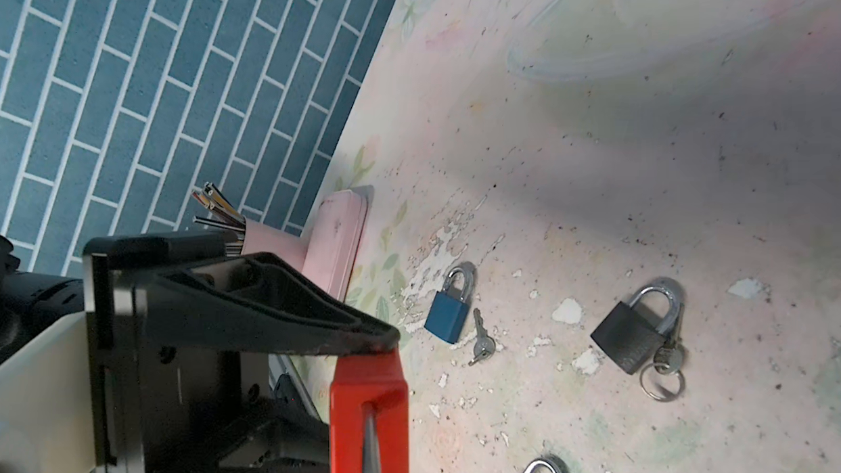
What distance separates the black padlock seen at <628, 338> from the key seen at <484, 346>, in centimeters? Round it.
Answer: 12 centimeters
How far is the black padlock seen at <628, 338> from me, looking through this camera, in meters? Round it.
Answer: 0.27 meters
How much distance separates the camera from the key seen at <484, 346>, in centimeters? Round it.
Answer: 37 centimeters
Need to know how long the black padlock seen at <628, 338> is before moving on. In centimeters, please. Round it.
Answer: 6 centimeters
